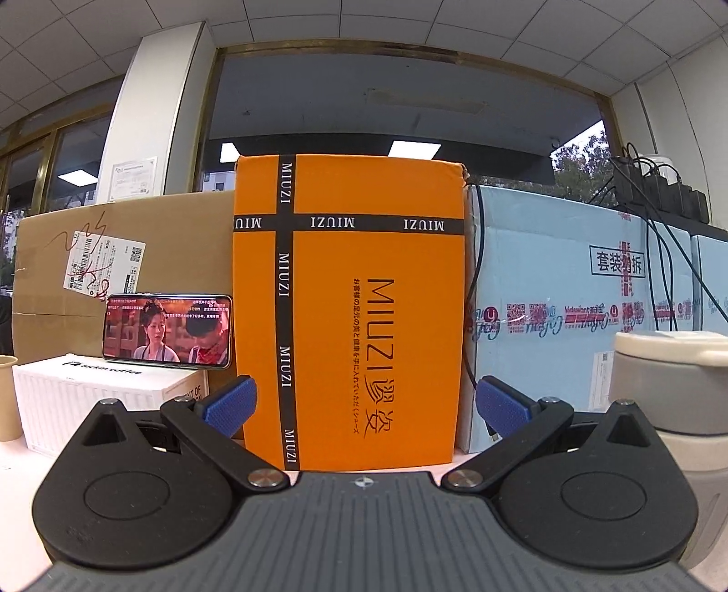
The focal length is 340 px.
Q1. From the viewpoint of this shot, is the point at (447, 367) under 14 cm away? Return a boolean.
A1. false

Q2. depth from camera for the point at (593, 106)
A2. 239.5 cm

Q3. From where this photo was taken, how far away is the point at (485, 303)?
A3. 33.9 cm

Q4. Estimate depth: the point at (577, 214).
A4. 36.4 cm

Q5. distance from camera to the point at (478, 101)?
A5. 281.9 cm

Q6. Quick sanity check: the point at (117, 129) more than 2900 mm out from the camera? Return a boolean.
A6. false

